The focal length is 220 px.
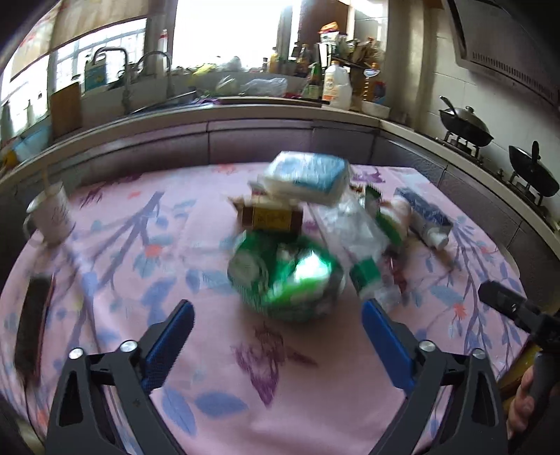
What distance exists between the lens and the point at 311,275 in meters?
0.177

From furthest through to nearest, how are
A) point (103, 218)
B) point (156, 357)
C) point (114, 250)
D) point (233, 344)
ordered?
point (103, 218) > point (114, 250) > point (233, 344) > point (156, 357)

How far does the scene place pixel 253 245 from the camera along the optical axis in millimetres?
197

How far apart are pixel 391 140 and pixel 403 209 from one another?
0.726 metres

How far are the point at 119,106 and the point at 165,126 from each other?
1.556ft

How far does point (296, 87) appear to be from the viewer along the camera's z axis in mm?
1021

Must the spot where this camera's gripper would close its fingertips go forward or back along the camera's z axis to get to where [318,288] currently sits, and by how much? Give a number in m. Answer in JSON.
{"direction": "forward", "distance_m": 0.038}

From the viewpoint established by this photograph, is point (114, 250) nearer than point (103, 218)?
Yes

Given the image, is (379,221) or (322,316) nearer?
(322,316)

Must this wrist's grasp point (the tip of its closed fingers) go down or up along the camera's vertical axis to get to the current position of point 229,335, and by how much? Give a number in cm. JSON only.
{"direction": "down", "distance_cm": 5.4}

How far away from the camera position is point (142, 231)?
27.9cm

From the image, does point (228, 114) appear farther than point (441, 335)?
Yes

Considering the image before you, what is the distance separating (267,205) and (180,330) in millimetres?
142

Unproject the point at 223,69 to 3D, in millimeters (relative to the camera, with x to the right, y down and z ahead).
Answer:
(-278, -898, 833)

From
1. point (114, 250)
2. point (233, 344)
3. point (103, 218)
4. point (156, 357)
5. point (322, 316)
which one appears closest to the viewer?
point (156, 357)

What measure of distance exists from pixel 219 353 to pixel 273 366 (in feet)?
0.161

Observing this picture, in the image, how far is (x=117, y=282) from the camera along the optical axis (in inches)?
8.15

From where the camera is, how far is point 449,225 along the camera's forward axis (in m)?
0.264

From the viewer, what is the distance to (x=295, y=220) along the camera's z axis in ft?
0.676

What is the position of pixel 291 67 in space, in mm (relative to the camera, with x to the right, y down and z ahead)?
(90, -1053, 986)

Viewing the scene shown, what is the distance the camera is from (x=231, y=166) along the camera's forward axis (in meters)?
0.480

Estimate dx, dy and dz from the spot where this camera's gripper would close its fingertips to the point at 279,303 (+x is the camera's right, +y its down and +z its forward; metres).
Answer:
(0.003, 0.016, 0.038)

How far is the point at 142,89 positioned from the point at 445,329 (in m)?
1.277

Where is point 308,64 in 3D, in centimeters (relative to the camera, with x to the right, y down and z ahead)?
(19.6, -107.8, 97.6)

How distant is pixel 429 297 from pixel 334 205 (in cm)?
17.9

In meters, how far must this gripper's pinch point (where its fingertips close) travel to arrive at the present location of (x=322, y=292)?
0.053

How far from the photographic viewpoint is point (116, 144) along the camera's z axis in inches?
17.37
